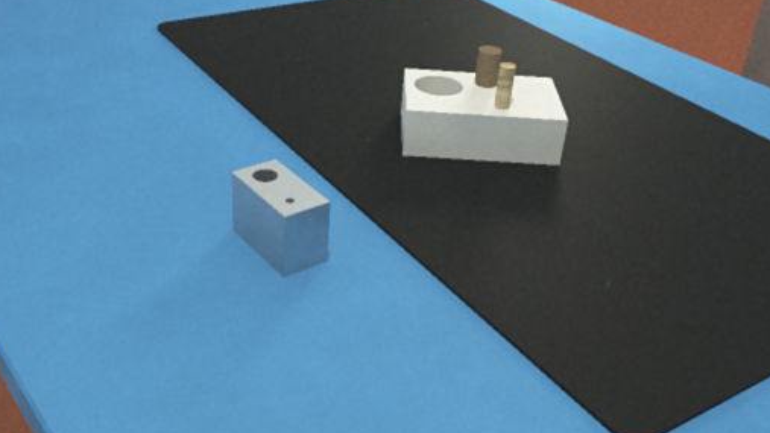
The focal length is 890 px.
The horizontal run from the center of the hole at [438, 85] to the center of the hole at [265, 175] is 202 millimetres.
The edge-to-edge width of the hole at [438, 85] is 39 millimetres.
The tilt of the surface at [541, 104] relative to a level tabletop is 0°.
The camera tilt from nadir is 58°.
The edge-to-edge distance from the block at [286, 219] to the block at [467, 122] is 128 millimetres.
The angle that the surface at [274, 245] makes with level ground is 90°.
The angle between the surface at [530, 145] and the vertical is 0°.
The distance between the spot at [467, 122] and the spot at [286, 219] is 201 millimetres.
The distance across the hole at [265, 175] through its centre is 16 millimetres.
